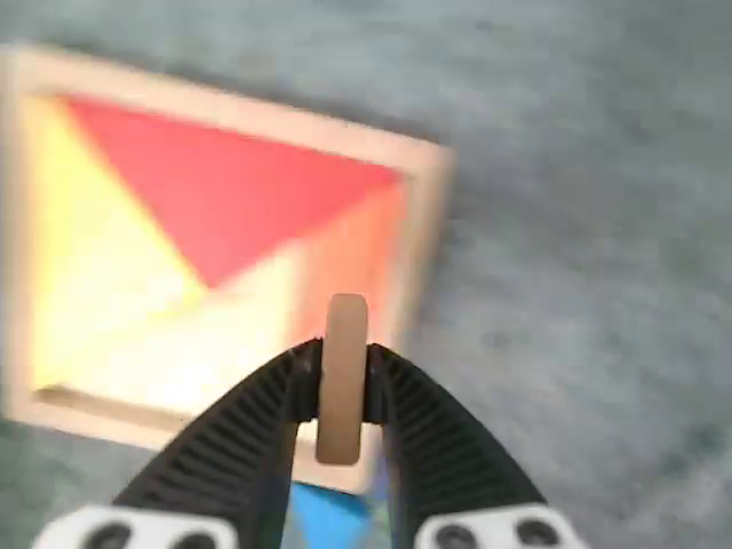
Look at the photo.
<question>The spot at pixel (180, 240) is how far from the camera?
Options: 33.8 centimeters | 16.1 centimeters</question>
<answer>16.1 centimeters</answer>
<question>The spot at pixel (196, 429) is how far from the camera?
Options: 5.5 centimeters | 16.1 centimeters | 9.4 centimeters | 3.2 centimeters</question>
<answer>9.4 centimeters</answer>
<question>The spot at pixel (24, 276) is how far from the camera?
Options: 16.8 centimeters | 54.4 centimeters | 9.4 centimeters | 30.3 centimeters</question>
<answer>16.8 centimeters</answer>
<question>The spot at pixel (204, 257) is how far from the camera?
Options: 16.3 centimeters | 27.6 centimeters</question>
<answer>16.3 centimeters</answer>
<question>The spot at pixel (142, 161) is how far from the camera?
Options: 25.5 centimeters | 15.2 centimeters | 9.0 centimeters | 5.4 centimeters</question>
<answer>15.2 centimeters</answer>
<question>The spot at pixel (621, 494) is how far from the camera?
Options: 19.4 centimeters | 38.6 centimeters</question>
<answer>19.4 centimeters</answer>
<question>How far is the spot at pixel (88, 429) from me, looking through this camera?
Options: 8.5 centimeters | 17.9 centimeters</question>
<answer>17.9 centimeters</answer>
